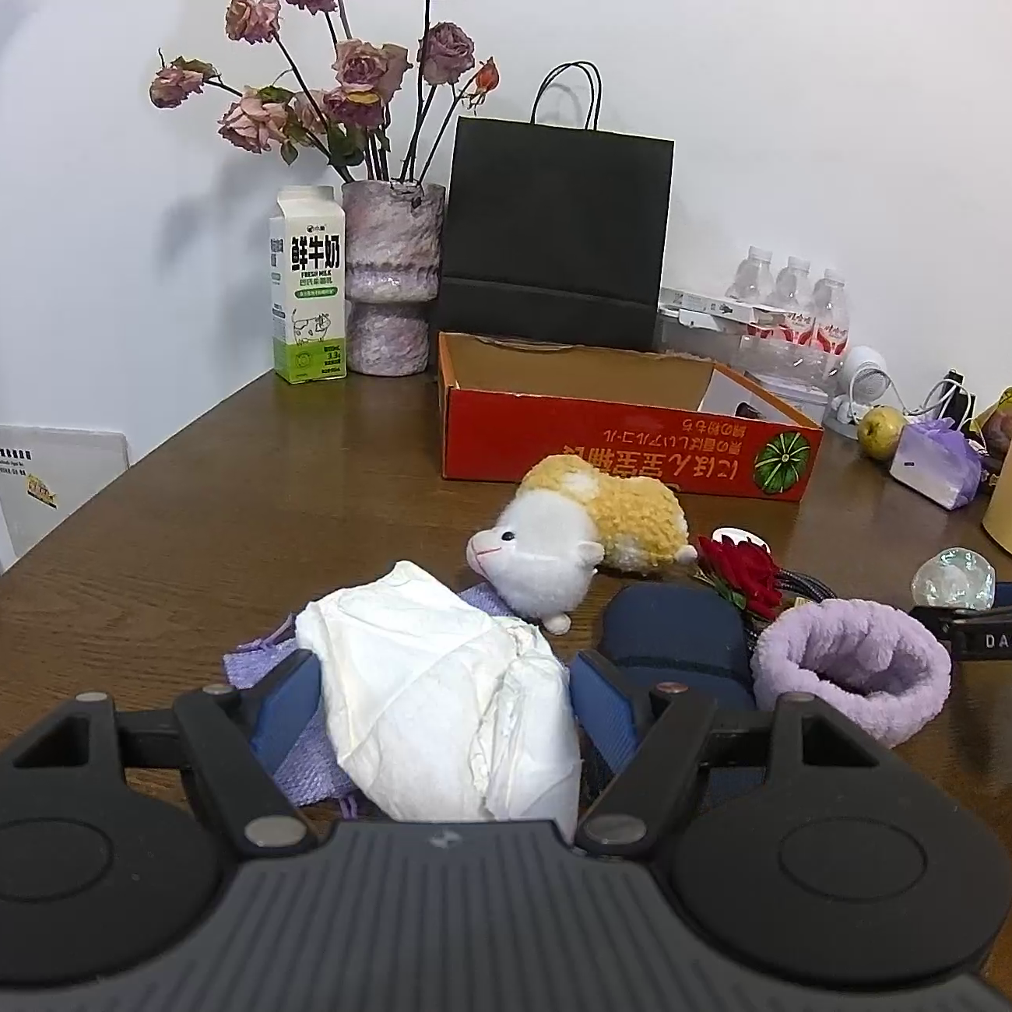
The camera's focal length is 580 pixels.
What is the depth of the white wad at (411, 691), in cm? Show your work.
True size ≈ 6.3 cm
Endpoints: (321, 682), (572, 709)
Size in the image = √((572 − 321)² + (709 − 682)²) = 252 px
Distance = focal length × true size / size in the image = 580 × 6.3 / 252 = 14.5 cm
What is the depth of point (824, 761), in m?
0.077
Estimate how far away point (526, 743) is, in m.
0.126
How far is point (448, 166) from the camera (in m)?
0.657
